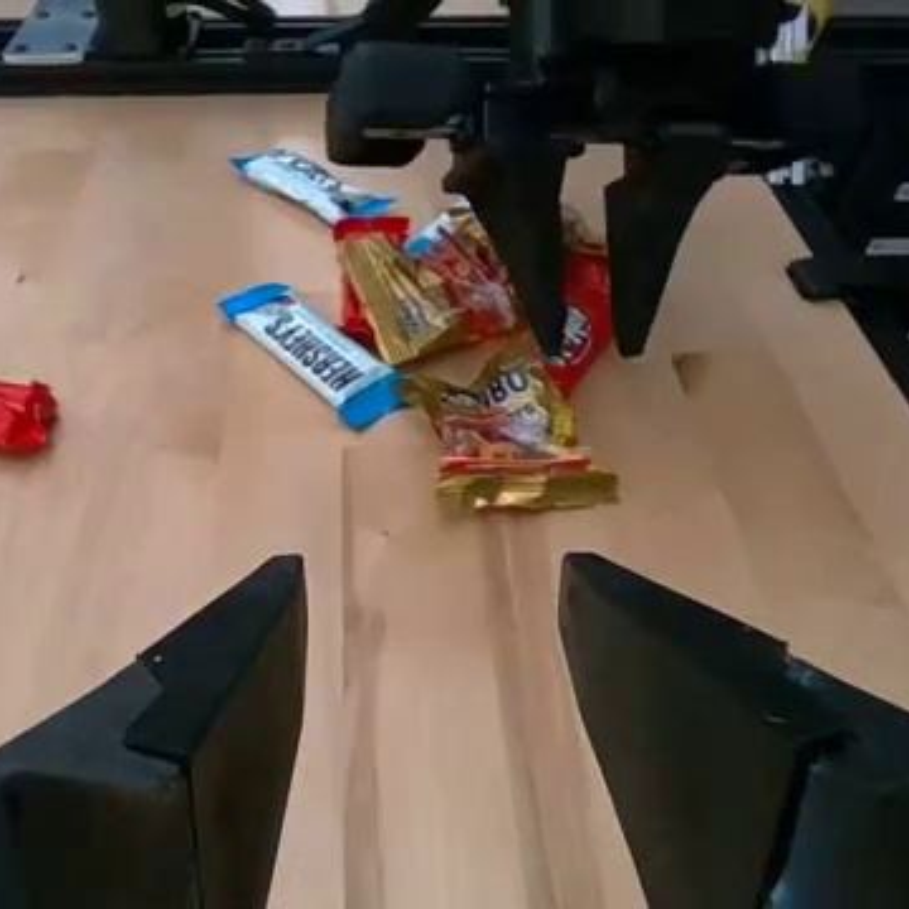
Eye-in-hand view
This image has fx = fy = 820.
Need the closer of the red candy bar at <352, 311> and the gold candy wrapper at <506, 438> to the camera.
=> gold candy wrapper
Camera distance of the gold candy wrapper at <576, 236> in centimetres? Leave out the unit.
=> 37.6
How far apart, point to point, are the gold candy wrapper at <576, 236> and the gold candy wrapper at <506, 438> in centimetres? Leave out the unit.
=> 12.9
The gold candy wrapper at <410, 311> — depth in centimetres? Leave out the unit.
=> 34.8
